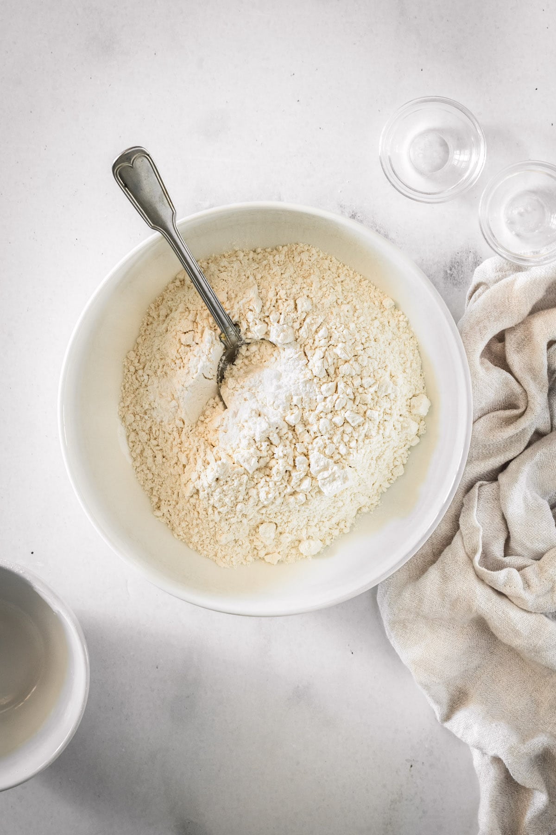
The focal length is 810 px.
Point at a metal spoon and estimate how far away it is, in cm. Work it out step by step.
Location: (163, 221)
Edge pixels: (125, 150), (235, 357)
Size in pixels = √((235 − 125)² + (357 − 150)²) = 234 px
Actual size ≈ 12.6 cm
Distance from the camera = focal length × actual size ÷ size in pixels = 810 × 12.6 ÷ 234 = 43.6 cm
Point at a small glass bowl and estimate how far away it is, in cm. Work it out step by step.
Location: (432, 150)
Edge pixels: (380, 158), (483, 140)
Size in pixels = √((483 − 380)² + (158 − 140)²) = 105 px
Actual size ≈ 6.9 cm
Distance from the camera = focal length × actual size ÷ size in pixels = 810 × 6.9 ÷ 105 = 53.2 cm
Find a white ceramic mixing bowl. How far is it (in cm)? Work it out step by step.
Location: (112, 457)
Edge pixels: (62, 376), (463, 463)
Size in pixels = √((463 − 62)² + (463 − 376)²) = 410 px
Actual size ≈ 24.3 cm
Distance from the camera = focal length × actual size ÷ size in pixels = 810 × 24.3 ÷ 410 = 48.0 cm
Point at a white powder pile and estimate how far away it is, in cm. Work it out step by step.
Location: (275, 409)
Edge pixels: (187, 542), (355, 274)
Size in pixels = √((355 − 187)² + (542 − 274)²) = 316 px
Actual size ≈ 18.4 cm
Distance from the camera = focal length × actual size ÷ size in pixels = 810 × 18.4 ÷ 316 = 47.2 cm
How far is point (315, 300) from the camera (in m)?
0.47
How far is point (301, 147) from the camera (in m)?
0.52
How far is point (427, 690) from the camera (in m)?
0.51
